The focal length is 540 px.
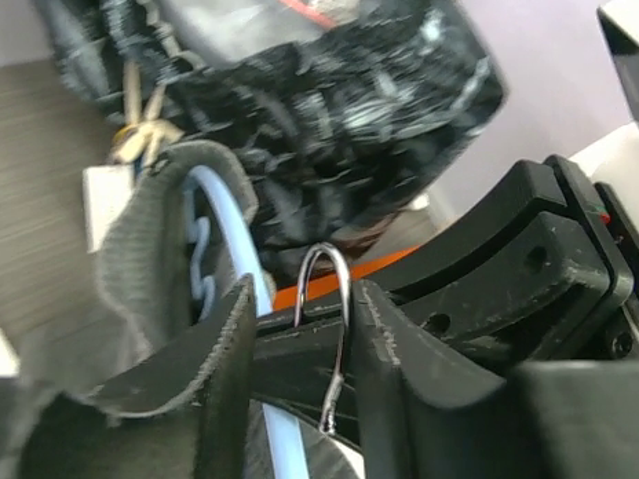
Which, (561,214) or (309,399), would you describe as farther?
(309,399)

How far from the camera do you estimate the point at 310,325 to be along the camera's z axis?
17.5 centimetres

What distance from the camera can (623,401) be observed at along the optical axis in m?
0.033

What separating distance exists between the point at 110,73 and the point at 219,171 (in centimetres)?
30.9

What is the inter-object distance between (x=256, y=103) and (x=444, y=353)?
428mm

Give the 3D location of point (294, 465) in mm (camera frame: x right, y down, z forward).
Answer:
(-9, 78, 188)

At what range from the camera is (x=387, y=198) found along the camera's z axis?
50.4 cm

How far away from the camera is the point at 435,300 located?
0.154 meters

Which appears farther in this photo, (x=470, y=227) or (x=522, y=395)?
(x=470, y=227)

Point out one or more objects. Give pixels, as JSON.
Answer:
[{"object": "metal hook", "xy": [343, 282]}]

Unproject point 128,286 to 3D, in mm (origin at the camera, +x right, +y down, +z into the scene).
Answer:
(-91, 23, 259)

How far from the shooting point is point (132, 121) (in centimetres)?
54.1

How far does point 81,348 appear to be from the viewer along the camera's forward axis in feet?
1.840

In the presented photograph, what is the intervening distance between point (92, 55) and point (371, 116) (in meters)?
0.258

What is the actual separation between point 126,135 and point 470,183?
0.564 m

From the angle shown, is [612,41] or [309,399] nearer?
[612,41]

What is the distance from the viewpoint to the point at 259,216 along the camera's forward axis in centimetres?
63.3

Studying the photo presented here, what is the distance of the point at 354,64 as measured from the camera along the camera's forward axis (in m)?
0.395
